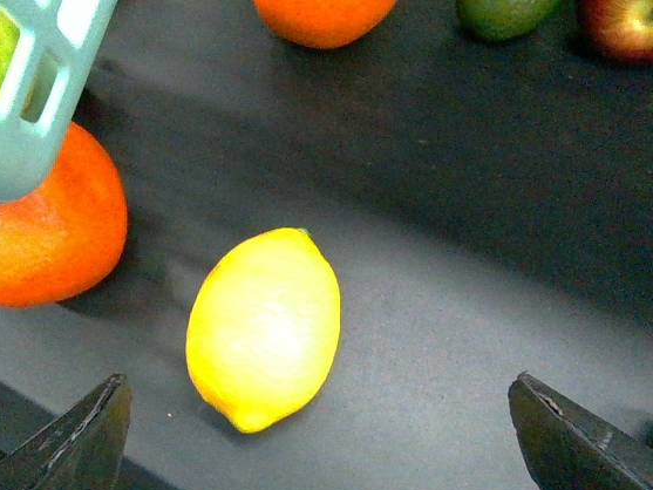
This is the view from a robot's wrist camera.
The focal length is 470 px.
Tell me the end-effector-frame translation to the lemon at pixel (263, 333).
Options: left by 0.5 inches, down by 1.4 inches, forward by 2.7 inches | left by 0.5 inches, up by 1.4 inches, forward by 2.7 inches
left by 0.5 inches, down by 1.4 inches, forward by 2.7 inches
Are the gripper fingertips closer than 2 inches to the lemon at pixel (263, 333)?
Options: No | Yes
No
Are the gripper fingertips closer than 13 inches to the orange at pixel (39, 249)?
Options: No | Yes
Yes
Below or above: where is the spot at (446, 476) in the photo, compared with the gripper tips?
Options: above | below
below
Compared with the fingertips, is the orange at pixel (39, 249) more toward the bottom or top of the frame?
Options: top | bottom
top
